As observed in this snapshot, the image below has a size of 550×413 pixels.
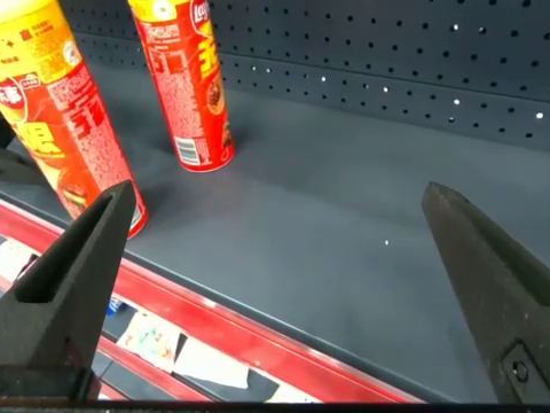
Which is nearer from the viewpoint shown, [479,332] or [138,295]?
[479,332]

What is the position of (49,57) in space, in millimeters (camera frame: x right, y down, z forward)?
(-128, -84, 204)

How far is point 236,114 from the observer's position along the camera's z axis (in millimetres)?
476

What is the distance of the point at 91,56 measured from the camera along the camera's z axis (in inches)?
23.98

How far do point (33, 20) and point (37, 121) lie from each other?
0.061 m

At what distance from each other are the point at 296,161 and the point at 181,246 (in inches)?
6.09

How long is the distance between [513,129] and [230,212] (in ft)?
1.002

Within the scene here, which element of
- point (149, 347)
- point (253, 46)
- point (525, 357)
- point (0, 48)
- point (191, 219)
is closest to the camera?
point (525, 357)

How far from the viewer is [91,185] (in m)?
0.269

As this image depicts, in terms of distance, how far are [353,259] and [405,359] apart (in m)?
0.085

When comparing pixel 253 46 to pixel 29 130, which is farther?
pixel 253 46

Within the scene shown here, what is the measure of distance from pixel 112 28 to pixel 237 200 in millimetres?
379

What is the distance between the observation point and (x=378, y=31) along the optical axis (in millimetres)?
396

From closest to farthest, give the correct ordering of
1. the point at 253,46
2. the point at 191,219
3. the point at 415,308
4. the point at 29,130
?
the point at 29,130, the point at 415,308, the point at 191,219, the point at 253,46

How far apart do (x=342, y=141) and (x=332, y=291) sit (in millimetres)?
196

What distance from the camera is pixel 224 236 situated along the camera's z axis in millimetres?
337

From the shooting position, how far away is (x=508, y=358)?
86 millimetres

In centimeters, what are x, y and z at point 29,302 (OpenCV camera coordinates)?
(-5.1, 2.0, 7.4)

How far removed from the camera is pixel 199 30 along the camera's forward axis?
29.5 cm

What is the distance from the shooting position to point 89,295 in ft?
0.284

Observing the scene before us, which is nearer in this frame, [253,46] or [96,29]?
[253,46]

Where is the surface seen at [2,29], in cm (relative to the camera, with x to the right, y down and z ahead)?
(-14.0, -9.1, 18.3)

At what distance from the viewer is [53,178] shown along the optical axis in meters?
0.262
